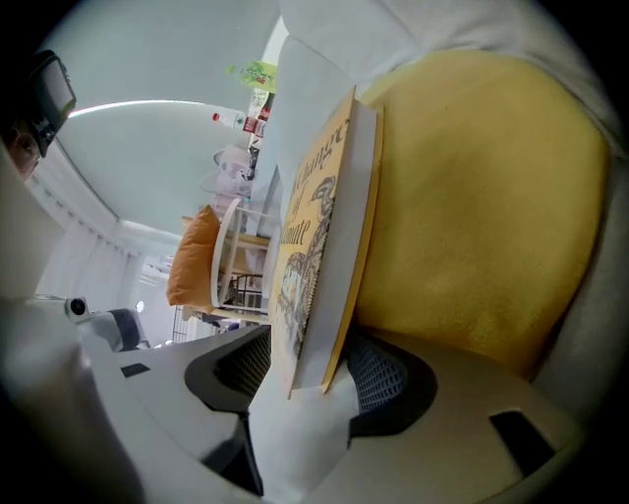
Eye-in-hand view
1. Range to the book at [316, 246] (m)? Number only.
0.085
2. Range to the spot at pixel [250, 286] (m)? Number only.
2.037
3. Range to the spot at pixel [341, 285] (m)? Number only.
0.080
